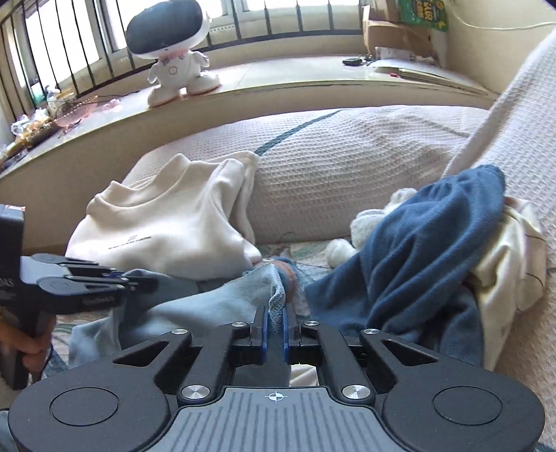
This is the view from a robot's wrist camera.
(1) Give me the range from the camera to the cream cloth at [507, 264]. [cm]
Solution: It's 12.6 cm away.
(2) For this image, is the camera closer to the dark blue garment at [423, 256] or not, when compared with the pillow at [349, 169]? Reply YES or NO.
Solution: YES.
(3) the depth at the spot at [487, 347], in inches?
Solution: 4.7 in or so.
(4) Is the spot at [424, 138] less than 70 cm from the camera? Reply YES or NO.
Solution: YES.
